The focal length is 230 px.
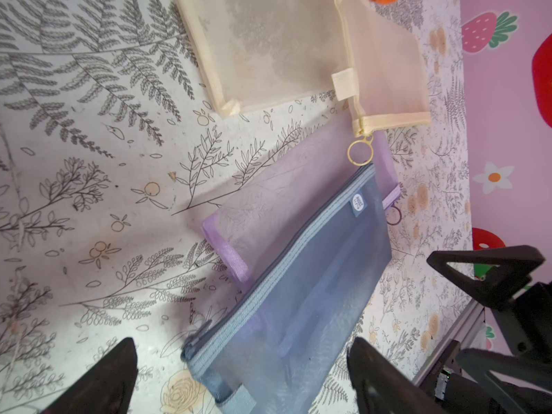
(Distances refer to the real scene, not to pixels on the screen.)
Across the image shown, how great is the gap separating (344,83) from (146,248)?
0.20m

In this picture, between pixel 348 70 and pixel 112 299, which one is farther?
pixel 348 70

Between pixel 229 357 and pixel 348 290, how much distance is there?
0.442ft

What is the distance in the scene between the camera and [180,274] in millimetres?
140

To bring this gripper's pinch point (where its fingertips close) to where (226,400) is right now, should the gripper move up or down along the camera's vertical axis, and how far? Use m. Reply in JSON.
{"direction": "down", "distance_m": 0.049}

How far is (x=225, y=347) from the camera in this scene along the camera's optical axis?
0.13 metres

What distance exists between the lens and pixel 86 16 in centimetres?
11.2

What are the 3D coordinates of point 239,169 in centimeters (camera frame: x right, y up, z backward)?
(-2.8, 2.6, -17.0)

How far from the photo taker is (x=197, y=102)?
0.496ft

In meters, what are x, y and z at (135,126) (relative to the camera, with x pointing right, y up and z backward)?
(-0.082, 0.043, -0.126)

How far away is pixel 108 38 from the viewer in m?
0.12

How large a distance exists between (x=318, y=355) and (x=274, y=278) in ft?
0.31

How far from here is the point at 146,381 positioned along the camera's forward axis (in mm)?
125

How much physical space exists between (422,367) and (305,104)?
1.305ft

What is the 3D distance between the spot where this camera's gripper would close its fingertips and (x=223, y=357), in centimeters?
5.3

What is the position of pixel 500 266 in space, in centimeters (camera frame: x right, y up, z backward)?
(20.2, -5.1, -23.8)

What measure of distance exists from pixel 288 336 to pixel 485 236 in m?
0.60

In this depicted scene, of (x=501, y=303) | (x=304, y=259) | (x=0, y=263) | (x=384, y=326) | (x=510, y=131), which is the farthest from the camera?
(x=510, y=131)

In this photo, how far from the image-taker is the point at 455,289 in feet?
1.55

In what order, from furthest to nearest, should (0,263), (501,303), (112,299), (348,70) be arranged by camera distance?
(501,303), (348,70), (112,299), (0,263)

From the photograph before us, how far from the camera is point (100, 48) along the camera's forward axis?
0.12 meters

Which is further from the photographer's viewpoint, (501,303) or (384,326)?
(384,326)

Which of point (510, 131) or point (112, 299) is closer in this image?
point (112, 299)

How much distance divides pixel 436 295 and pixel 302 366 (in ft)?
1.07

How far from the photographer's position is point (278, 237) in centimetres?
19.2

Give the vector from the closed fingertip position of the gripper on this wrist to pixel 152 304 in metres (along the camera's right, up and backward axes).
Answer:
(-0.062, -0.001, -0.036)

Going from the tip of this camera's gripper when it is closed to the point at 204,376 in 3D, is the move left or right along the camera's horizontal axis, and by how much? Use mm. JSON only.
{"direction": "left", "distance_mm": 28}
